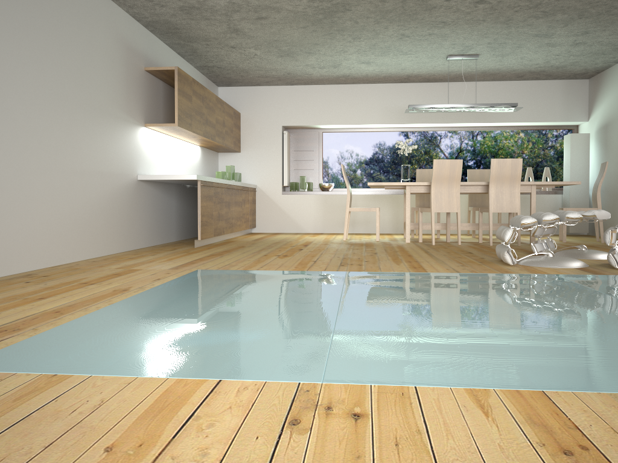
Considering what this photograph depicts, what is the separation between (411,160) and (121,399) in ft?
26.9

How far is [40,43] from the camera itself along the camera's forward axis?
4.01 m

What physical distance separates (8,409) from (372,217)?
25.3 ft

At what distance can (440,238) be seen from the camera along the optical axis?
24.8 ft

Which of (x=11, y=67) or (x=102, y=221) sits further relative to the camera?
(x=102, y=221)

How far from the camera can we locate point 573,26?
5911 millimetres

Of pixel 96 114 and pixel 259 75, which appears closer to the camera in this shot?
pixel 96 114

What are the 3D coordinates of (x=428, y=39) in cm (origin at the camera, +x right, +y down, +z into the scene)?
(142, -210, 637)

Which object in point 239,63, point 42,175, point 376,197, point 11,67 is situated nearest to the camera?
point 11,67

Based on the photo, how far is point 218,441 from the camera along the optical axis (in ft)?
3.65

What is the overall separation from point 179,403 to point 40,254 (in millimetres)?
3189

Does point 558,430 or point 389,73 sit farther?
point 389,73

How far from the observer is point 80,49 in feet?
15.0

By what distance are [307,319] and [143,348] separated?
0.72m

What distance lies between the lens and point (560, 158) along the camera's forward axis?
8890 mm

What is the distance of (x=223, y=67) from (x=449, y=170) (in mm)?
3569

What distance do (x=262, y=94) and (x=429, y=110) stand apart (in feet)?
9.96

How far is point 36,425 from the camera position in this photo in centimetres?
119

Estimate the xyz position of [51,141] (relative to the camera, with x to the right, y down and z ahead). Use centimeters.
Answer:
(-200, -58, 416)

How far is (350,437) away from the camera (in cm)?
113

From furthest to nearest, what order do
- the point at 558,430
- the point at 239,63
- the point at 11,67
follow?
1. the point at 239,63
2. the point at 11,67
3. the point at 558,430

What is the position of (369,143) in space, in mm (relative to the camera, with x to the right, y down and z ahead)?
(1031, -1243, 9187)

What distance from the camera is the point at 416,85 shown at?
867 centimetres
